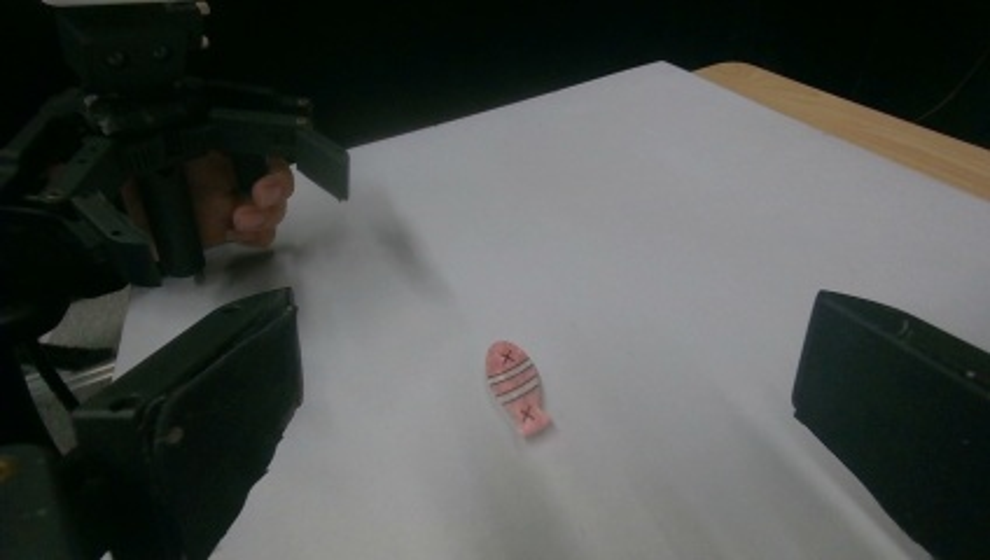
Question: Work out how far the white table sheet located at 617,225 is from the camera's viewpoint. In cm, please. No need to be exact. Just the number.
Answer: 33

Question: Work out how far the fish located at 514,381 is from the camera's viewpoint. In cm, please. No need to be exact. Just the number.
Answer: 24

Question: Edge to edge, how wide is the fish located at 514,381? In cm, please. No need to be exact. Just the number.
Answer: 2

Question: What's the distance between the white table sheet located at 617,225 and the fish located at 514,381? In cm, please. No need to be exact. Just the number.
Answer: 14

